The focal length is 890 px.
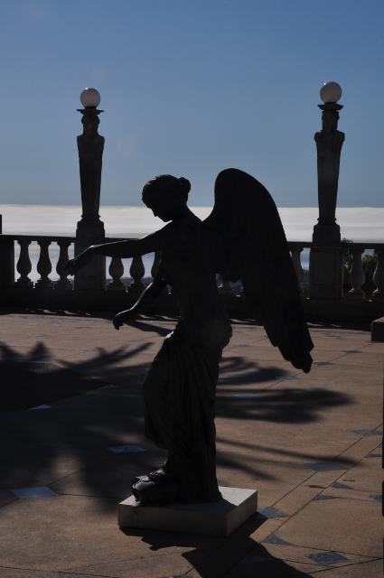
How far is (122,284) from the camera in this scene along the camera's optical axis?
1595 centimetres

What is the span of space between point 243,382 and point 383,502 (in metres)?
6.21

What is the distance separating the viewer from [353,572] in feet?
12.8

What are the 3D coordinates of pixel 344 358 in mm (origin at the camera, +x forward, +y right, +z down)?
(10336, 1772, 813)

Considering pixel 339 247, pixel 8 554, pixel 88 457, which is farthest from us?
pixel 339 247

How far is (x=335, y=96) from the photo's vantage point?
14.3 m

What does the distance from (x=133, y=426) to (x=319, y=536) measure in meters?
2.74

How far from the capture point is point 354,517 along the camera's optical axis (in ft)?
15.3

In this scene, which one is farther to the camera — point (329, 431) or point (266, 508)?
point (329, 431)

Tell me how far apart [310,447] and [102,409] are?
6.72 ft

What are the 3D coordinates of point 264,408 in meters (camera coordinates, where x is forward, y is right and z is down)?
(7.60, 0.62, 1.02)

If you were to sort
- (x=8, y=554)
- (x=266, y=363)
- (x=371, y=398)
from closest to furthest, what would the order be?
(x=8, y=554), (x=371, y=398), (x=266, y=363)

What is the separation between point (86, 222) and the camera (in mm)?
15883

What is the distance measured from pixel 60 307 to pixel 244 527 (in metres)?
11.9

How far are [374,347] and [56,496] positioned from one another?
6.97 metres

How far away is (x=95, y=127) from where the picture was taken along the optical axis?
52.2ft

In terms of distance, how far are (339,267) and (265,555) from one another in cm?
1064

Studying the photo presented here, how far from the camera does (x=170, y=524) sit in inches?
178

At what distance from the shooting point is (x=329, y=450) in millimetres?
6191

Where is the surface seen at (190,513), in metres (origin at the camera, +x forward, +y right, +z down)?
(4.48, -0.01, 1.13)

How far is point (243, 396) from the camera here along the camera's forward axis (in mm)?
8133

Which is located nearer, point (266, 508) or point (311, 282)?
point (266, 508)

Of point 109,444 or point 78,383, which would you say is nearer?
point 109,444
